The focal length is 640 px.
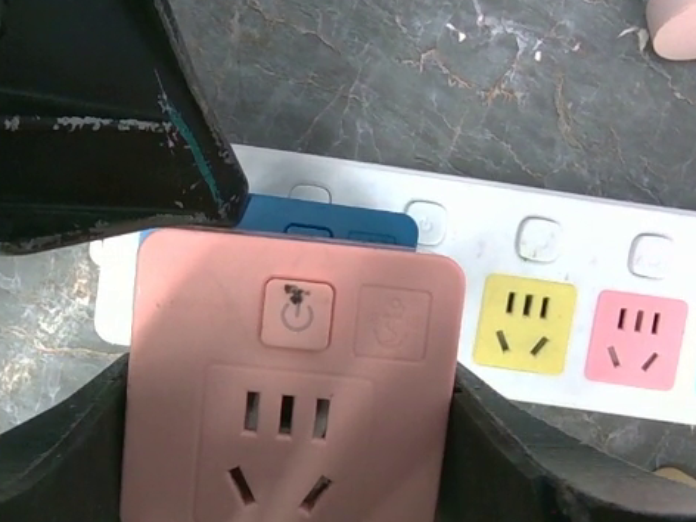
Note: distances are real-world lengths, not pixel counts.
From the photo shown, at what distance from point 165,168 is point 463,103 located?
0.509 ft

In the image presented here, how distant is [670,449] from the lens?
277 mm

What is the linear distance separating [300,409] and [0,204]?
65mm

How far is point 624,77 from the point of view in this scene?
26.8cm

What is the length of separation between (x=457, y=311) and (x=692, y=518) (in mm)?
70

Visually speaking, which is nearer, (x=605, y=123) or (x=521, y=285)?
(x=521, y=285)

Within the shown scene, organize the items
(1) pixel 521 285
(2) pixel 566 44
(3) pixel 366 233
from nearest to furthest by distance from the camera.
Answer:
(3) pixel 366 233
(1) pixel 521 285
(2) pixel 566 44

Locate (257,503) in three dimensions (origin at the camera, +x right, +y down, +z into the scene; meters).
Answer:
(-0.017, 0.044, 0.112)

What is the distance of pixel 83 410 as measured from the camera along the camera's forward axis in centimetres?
10.0

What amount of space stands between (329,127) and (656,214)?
0.13 metres

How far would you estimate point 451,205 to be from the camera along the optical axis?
0.767 feet

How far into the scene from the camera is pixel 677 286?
0.791 ft

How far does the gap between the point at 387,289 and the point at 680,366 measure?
0.17m

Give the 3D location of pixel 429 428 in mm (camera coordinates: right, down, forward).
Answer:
(15, 30, 116)

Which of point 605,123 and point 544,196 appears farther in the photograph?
point 605,123

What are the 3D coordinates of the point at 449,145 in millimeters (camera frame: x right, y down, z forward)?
(40, -46, 264)

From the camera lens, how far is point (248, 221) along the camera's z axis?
188mm

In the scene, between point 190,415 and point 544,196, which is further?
point 544,196

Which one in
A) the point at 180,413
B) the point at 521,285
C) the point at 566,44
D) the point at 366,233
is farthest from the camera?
the point at 566,44

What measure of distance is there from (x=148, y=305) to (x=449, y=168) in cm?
17.6

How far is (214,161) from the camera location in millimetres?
152

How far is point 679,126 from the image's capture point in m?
0.27

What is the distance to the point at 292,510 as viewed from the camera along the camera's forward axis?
0.11 metres
